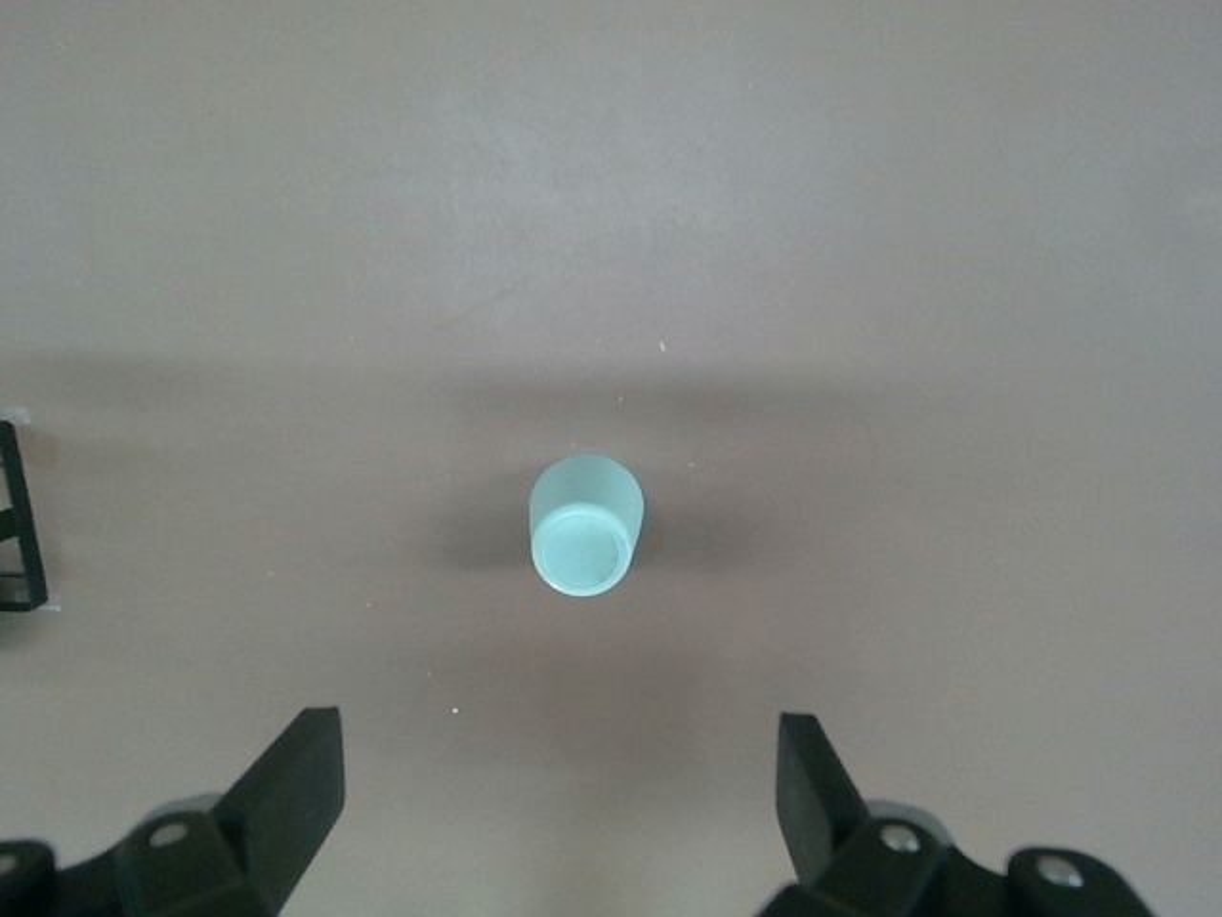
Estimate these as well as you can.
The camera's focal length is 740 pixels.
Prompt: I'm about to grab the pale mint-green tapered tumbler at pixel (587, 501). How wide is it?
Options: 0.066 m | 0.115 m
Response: 0.066 m

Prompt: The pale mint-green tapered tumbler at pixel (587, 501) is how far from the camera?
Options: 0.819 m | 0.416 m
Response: 0.416 m

